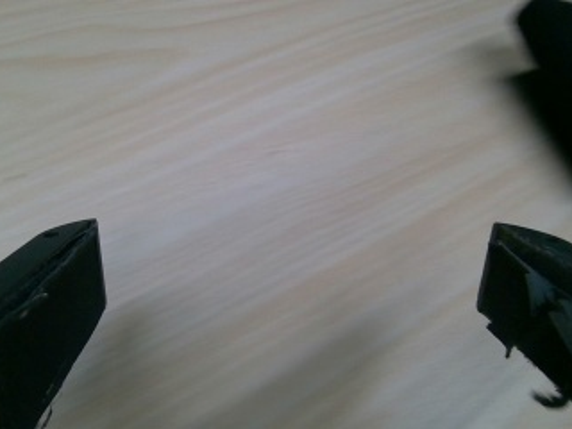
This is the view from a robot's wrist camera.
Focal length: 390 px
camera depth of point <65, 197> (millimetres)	117
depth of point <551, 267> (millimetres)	72
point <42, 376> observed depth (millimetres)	63
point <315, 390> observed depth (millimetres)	108
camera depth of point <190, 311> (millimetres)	110
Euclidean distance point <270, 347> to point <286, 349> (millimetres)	5
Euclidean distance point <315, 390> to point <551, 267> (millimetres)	66
